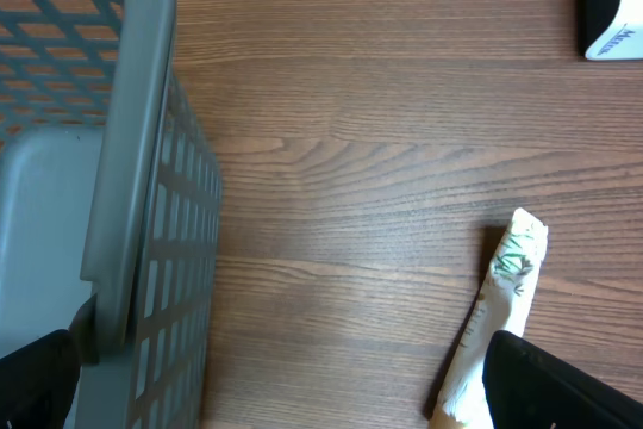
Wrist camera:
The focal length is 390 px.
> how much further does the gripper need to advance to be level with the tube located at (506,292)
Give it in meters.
0.192
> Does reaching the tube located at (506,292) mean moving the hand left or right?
right
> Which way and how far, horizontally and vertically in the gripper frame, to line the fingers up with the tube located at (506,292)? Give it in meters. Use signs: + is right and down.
(0.196, 0.128)
